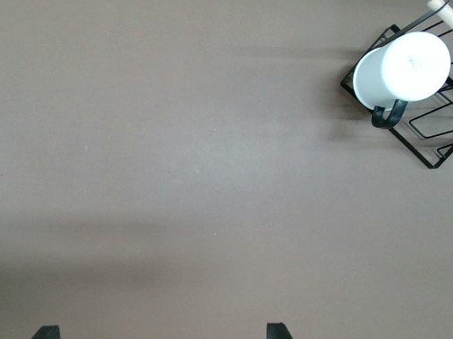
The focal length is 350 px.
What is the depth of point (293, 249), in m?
0.615
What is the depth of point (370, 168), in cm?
60.9
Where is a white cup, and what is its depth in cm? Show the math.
Location: (409, 68)
Edges: (388, 44), (415, 100)
Span in the image = √((415 - 388)² + (100 - 44)²) = 62 px
Actual span ≈ 8.3 cm
Distance from the camera = focal length · actual span / span in the image = 350 · 8.3 / 62 = 46.9 cm
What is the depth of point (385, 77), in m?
0.462
